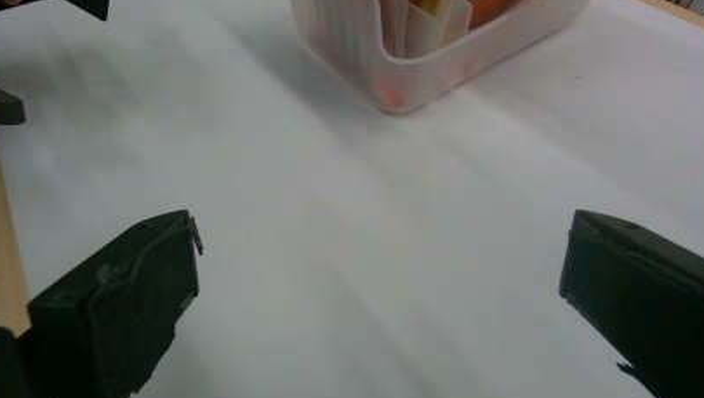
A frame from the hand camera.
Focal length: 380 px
point x=79, y=131 camera range (cm) = 25.6
real distance point x=280, y=148 to point x=418, y=271 (cm) = 11.7
nearest to cam (point x=89, y=11|point x=103, y=30) = point x=89, y=11
distance camera to point x=280, y=148 (cm) = 24.5
